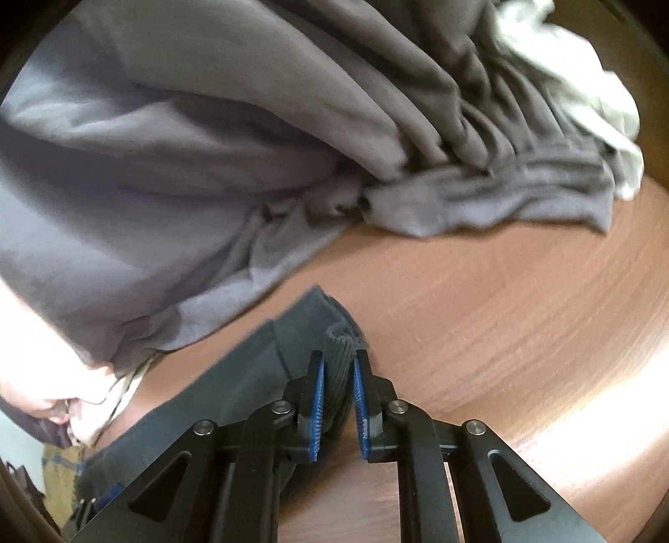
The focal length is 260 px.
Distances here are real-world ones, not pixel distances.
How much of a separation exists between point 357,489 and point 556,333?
14.5 centimetres

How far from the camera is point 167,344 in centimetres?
30.5

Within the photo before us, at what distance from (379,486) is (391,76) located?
0.829 ft

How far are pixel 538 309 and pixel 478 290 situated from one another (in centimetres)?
4.4

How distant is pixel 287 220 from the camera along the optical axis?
0.883ft

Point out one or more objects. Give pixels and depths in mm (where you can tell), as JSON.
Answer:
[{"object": "table", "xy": [432, 299], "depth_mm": 169}, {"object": "ribbed cuff", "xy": [337, 355]}]

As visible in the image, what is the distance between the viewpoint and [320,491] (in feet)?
0.39

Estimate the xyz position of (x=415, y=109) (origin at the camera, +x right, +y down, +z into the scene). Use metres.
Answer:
(0.055, -0.126, 0.147)

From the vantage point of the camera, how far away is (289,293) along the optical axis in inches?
9.94

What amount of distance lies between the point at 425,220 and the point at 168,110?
0.22m

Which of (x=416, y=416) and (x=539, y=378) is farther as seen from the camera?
(x=539, y=378)

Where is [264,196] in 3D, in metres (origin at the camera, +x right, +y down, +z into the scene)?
(-0.078, -0.096, 0.255)

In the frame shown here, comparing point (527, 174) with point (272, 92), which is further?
point (527, 174)

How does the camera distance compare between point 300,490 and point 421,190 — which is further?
point 421,190

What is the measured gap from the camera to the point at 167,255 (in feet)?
0.78

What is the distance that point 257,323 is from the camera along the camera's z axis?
25.0 centimetres

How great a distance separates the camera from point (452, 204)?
18.8cm

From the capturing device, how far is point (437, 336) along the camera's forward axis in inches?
5.97
